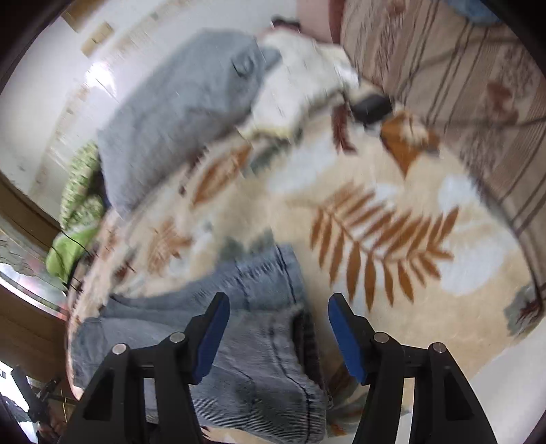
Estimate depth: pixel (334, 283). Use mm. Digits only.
194

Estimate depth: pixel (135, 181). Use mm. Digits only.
465

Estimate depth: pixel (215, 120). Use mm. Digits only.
405

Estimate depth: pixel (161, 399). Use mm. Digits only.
41

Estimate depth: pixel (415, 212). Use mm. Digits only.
180

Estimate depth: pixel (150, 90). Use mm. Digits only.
404

